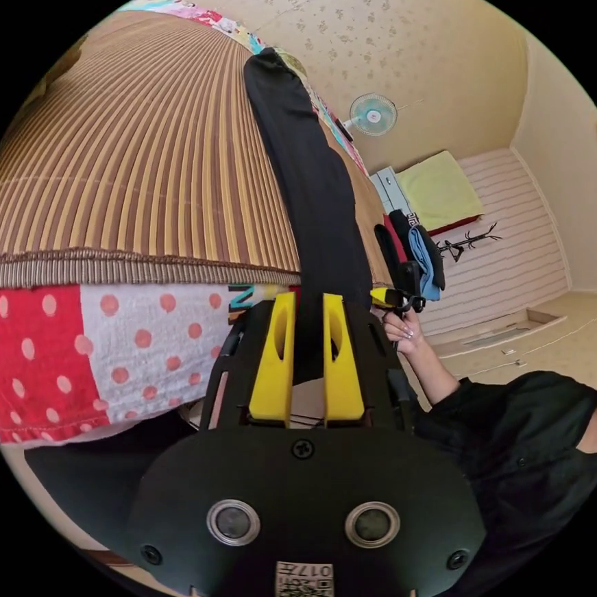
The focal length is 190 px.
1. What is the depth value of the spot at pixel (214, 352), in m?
Looks like 0.139 m.
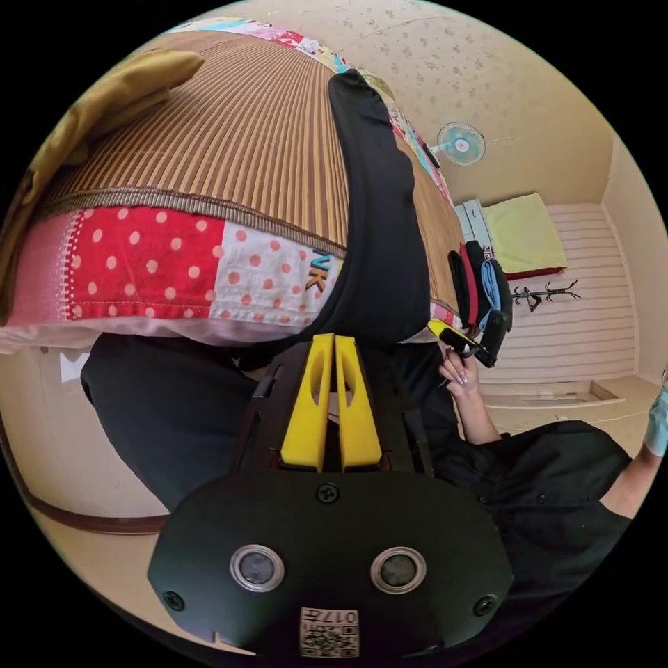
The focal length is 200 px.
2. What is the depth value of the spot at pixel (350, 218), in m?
Looks like 0.244 m.
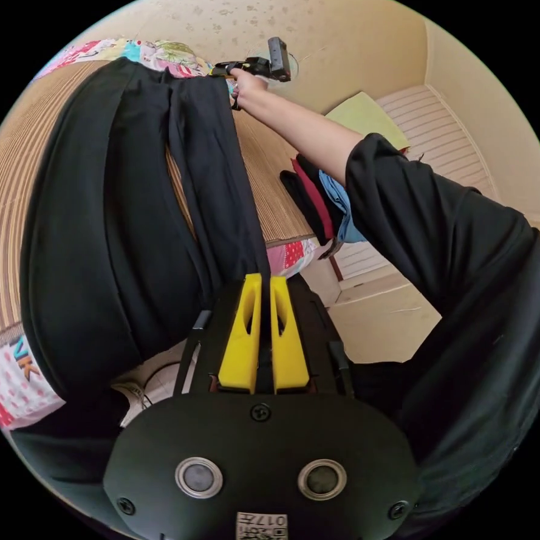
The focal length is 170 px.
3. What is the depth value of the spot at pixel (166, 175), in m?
Looks like 0.220 m.
